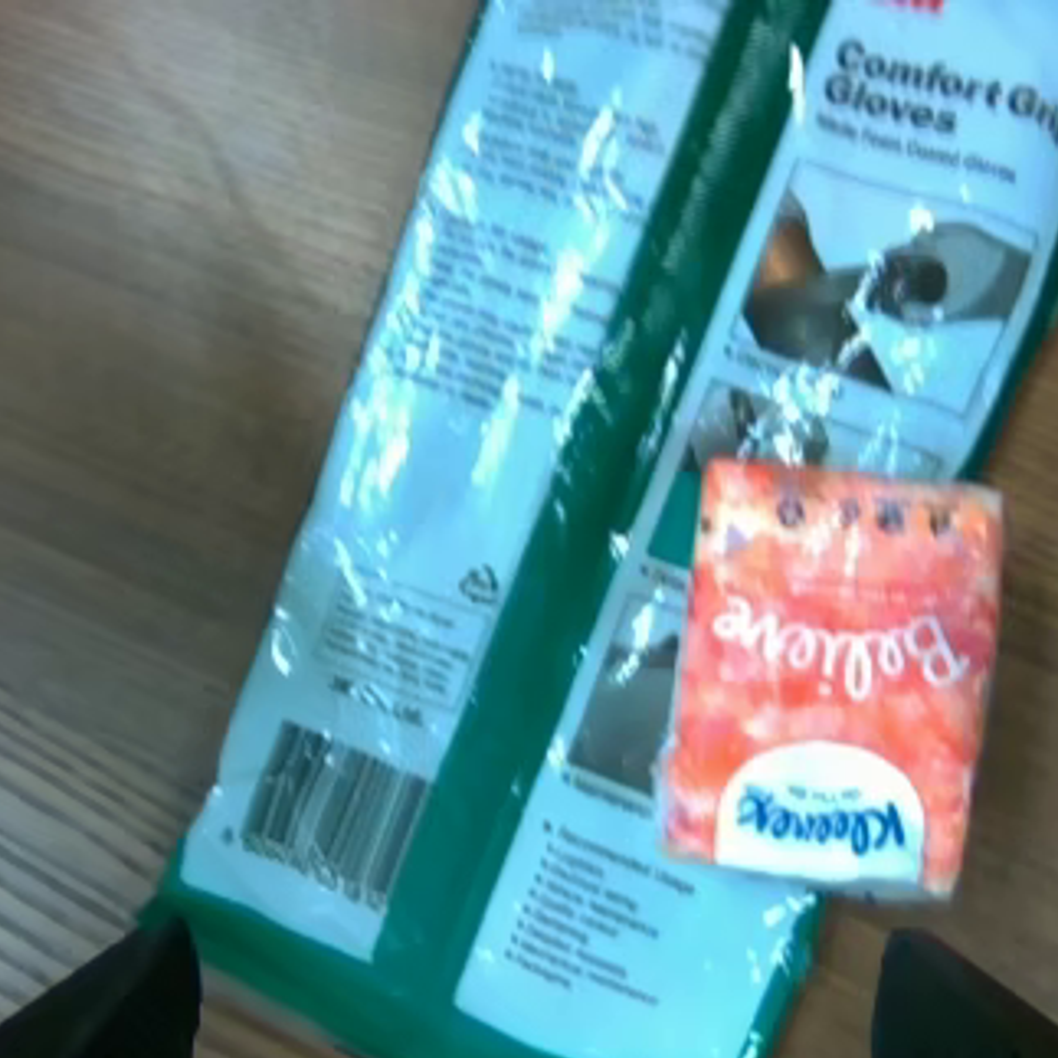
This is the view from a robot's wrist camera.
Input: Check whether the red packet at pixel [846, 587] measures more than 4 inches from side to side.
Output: No.
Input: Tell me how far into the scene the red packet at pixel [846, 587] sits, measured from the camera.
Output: 0.186 meters from the camera.
